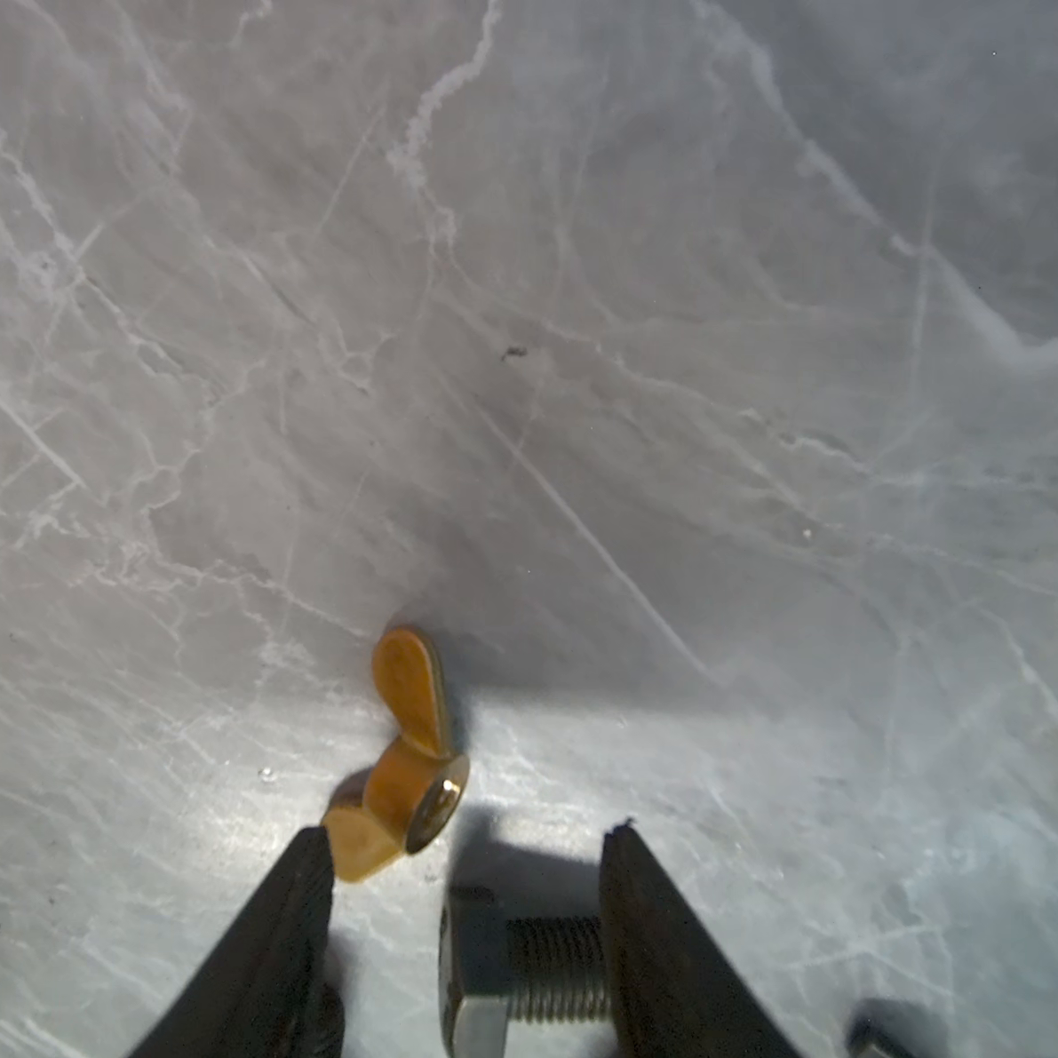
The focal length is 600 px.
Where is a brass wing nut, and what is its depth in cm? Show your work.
Location: (387, 819)
Edge pixels: (372, 873), (438, 658)
Size in the image = sqrt((438 - 372)**2 + (873 - 658)**2) = 225 px
Actual size ~ 4.3 cm
Distance from the camera = focal length * actual size / size in the image = 600 * 4.3 / 225 = 11.5 cm
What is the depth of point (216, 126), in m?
0.104
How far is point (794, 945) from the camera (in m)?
0.126
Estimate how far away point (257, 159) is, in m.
0.105
